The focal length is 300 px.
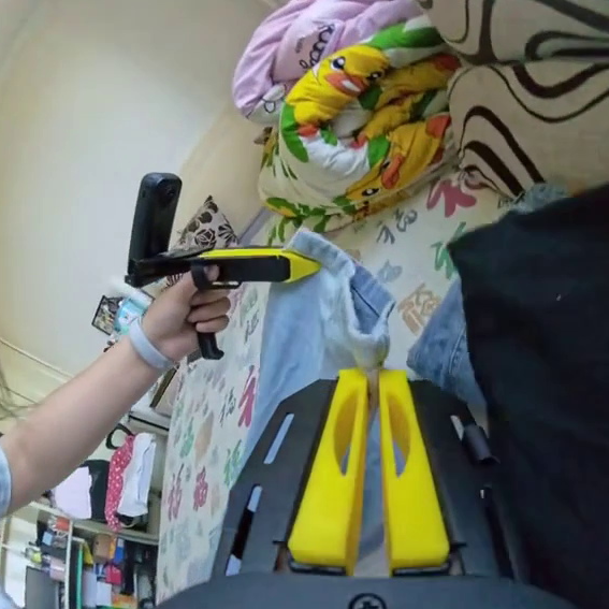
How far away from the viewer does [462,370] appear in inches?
13.68

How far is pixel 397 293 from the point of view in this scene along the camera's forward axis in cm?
67.9

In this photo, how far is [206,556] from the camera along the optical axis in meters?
0.738

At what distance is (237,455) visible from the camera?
34.36 inches

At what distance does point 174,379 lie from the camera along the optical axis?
2569 mm

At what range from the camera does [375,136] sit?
79.3cm
